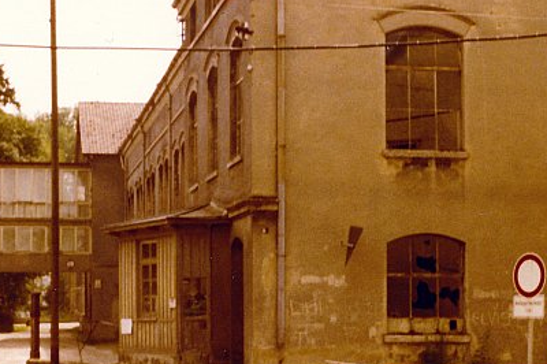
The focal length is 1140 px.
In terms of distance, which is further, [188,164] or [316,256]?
[188,164]

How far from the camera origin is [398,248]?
22.6m

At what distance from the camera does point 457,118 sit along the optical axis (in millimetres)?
23105

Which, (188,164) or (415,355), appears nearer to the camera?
(415,355)

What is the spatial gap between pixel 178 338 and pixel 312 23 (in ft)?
23.9

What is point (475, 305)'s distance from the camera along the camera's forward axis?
22.6m

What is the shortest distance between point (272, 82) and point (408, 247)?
165 inches

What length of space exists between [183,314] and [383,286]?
15.0 ft

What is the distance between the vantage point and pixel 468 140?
22855mm

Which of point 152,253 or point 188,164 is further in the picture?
point 188,164

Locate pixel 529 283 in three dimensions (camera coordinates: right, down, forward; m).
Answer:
(3.47, 1.39, 15.77)

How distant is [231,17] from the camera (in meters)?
24.6

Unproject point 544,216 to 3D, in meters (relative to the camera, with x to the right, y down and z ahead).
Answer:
(5.36, 0.70, 23.06)

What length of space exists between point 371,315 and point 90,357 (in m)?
16.0

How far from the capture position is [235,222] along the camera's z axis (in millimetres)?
23692

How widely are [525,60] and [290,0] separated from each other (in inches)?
194

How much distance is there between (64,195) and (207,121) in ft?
107

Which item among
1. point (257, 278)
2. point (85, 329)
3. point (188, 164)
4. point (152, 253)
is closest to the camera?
point (257, 278)

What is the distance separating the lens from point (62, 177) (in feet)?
192

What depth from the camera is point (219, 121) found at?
2638cm

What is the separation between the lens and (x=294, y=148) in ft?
72.8

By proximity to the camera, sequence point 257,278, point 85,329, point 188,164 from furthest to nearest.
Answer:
point 85,329, point 188,164, point 257,278

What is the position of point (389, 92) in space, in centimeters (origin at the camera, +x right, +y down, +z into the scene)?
(229, -178, 2299)
